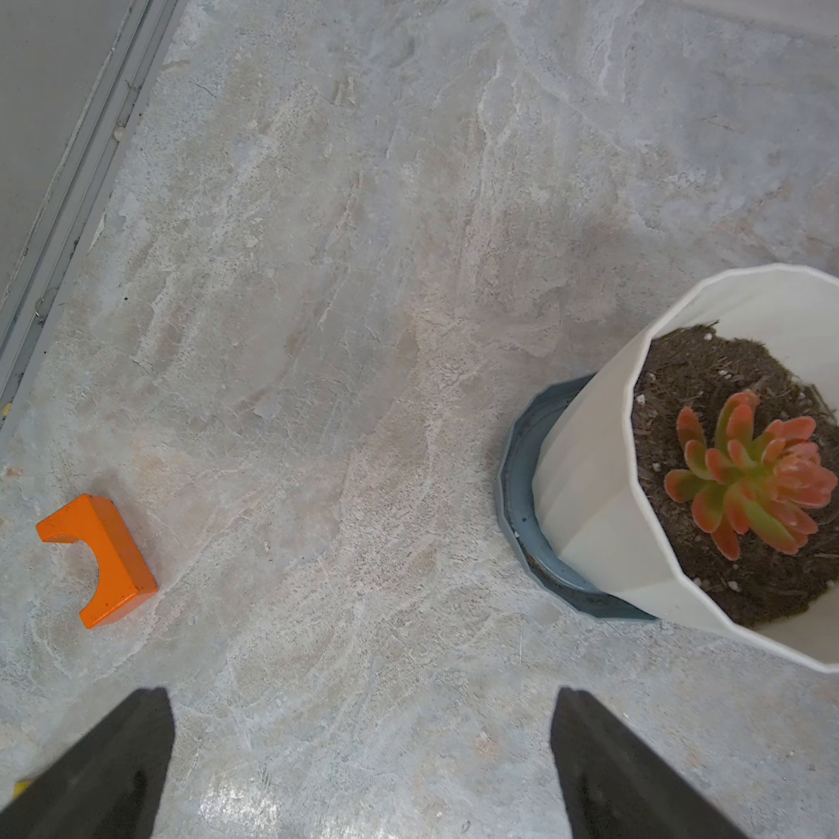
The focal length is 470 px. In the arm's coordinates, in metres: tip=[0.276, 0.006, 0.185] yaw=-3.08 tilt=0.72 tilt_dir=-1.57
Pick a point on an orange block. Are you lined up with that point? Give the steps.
Orange block: at (90, 522)
Going straight down, the gripper lands at: (347, 616)
Gap right in the picture ≈ -0.138 m
Gap up in the picture ≈ 0.049 m
Picture right, in the arm's axes = (cos(yaw), sin(yaw)) = (cos(-3.08), sin(-3.08)) = (-0.998, -0.062)
Picture up, in the arm's axes = (-sin(yaw), cos(yaw)) = (0.062, -0.998)
Move = gap right × picture right + gap up × picture up = -0.138 × (-0.998, -0.062) + 0.049 × (0.062, -0.998) = (0.141, -0.040) m
Target = tip + move = (0.276, 0.006) + (0.141, -0.040) = (0.417, -0.034) m
Length of the move = √(0.141² + (-0.040)²) = 0.147 m
Lined up (within 0.02 m)? 0.147 ≥ 0.02, so no
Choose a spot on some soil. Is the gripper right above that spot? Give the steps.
Soil: at (700, 368)
Going straight down, the gripper lands at: (347, 616)
Gap right in the picture ≈ 0.161 m
Gap up in the picture ≈ 0.109 m
Picture right, in the arm's axes = (cos(yaw), sin(yaw)) = (cos(-3.08), sin(-3.08)) = (-0.998, -0.062)
Picture up, in the arm's axes = (-sin(yaw), cos(yaw)) = (0.062, -0.998)
Move = gap right × picture right + gap up × picture up = 0.161 × (-0.998, -0.062) + 0.109 × (0.062, -0.998) = (-0.154, -0.119) m
Target = tip + move = (0.276, 0.006) + (-0.154, -0.119) = (0.122, -0.113) m
Length of the move = √((-0.154)² + (-0.119)²) = 0.195 m
Lined up (within 0.02 m)? 0.195 ≥ 0.02, so no
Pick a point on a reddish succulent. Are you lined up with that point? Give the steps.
Reddish succulent: at (752, 482)
Going straight down, the gripper lands at: (347, 616)
Gap right in the picture ≈ 0.163 m
Gap up in the picture ≈ 0.057 m
Picture right, in the arm's axes = (cos(yaw), sin(yaw)) = (cos(-3.08), sin(-3.08)) = (-0.998, -0.062)
Picture up, in the arm's axes = (-sin(yaw), cos(yaw)) = (0.062, -0.998)
Move = gap right × picture right + gap up × picture up = 0.163 × (-0.998, -0.062) + 0.057 × (0.062, -0.998) = (-0.159, -0.067) m
Target = tip + move = (0.276, 0.006) + (-0.159, -0.067) = (0.117, -0.061) m
Length of the move = √((-0.159)² + (-0.067)²) = 0.173 m
Lined up (within 0.02 m)? 0.173 ≥ 0.02, so no
